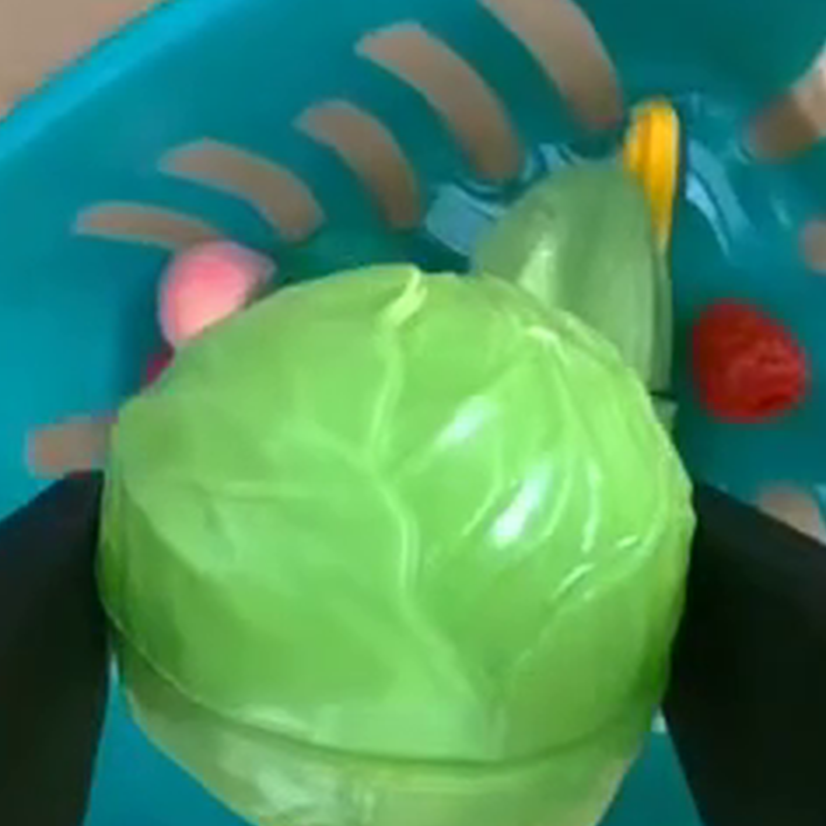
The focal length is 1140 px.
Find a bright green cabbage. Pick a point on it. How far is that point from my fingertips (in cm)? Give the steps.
Where the fingertips would meet: pixel (387, 518), depth: about 10.9 cm
Bright green cabbage: pixel (404, 516), depth: about 8.1 cm
Ahead = object depth - fingertip depth = 8.1 - 10.9 = -2.8 cm
Right of the fingertips: about -0.2 cm
Down from the fingertips: about -0.5 cm
Distance = sqrt(ahead^2 + right^2 + down^2) = sqrt((-2.8)^2 + (-0.2)^2 + (-0.5)^2) = 2.9 cm
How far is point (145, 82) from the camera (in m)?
0.21
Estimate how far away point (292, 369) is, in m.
0.09
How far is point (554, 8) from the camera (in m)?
0.23
